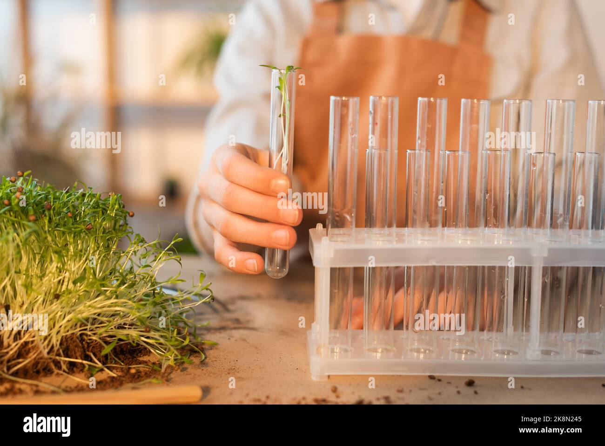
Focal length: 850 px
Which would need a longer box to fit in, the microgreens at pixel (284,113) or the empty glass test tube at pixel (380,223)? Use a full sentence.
Looking at the microgreens at pixel (284,113) and the empty glass test tube at pixel (380,223), the one that is larger in reality is the empty glass test tube.
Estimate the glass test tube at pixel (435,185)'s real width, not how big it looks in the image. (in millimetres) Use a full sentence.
The width of the glass test tube at pixel (435,185) is 14 millimetres.
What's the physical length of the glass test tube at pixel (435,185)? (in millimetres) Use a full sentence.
Taking its longest dimension, the glass test tube at pixel (435,185) measures about 153 millimetres.
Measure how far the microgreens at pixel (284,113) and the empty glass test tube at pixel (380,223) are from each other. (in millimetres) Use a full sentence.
The segment joining the microgreens at pixel (284,113) and the empty glass test tube at pixel (380,223) has a length of 87 millimetres.
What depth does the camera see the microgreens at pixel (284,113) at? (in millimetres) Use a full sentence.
From the viewpoint of this photo, the microgreens at pixel (284,113) is 512 millimetres away.
